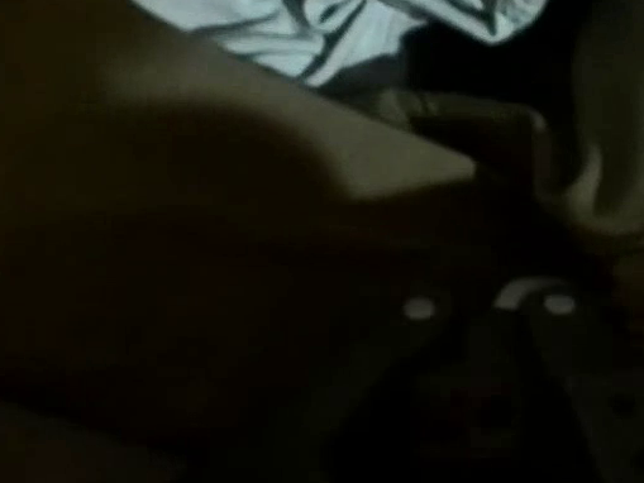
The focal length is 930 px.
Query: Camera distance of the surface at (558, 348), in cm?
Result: 11.0 centimetres.
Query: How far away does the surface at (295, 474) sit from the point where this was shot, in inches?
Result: 3.8 inches.
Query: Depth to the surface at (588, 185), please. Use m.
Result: 0.129 metres.
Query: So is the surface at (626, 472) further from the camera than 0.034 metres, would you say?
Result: Yep.
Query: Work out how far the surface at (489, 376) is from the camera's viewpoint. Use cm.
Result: 11.1 centimetres.
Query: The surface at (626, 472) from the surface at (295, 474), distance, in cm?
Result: 3.3 centimetres.
